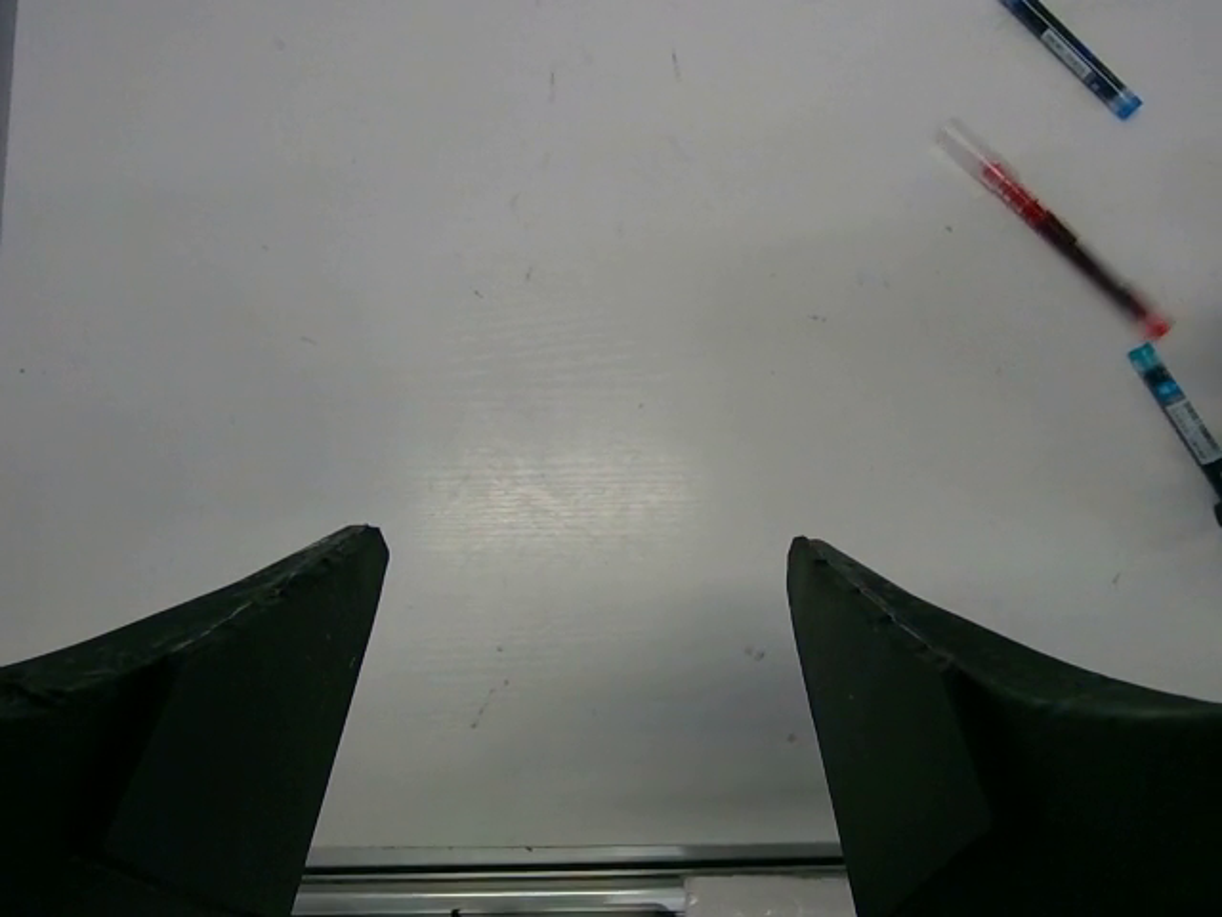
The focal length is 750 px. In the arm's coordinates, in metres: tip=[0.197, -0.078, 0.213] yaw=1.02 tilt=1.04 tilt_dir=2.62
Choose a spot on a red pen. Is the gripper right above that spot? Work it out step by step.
Red pen: pixel (969, 151)
Spot straight below the gripper: (622, 571)
Error right in the image ≈ 0.167 m
Error up in the image ≈ 0.202 m
Image right, in the arm's axes = (cos(yaw), sin(yaw)) = (cos(1.02), sin(1.02)) = (0.523, 0.852)
Image up, in the arm's axes = (-sin(yaw), cos(yaw)) = (-0.852, 0.523)
Move = error right · image right + error up · image up = 0.167 · (0.523, 0.852) + 0.202 · (-0.852, 0.523) = (-0.085, 0.248) m
Target = tip + move = (0.197, -0.078) + (-0.085, 0.248) = (0.112, 0.170) m
Distance to move = √((-0.085)² + 0.248²) = 0.262 m
Lined up (within 0.02 m)? 0.262 ≥ 0.02, so no
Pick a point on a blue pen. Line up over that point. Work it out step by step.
Blue pen: pixel (1117, 100)
Spot straight below the gripper: (622, 571)
Error right in the image ≈ 0.236 m
Error up in the image ≈ 0.225 m
Image right, in the arm's axes = (cos(yaw), sin(yaw)) = (cos(1.02), sin(1.02)) = (0.523, 0.852)
Image up, in the arm's axes = (-sin(yaw), cos(yaw)) = (-0.852, 0.523)
Move = error right · image right + error up · image up = 0.236 · (0.523, 0.852) + 0.225 · (-0.852, 0.523) = (-0.068, 0.319) m
Target = tip + move = (0.197, -0.078) + (-0.068, 0.319) = (0.129, 0.241) m
Distance to move = √((-0.068)² + 0.319²) = 0.326 m
Lined up before the move (within 0.02 m)? 0.326 ≥ 0.02, so no
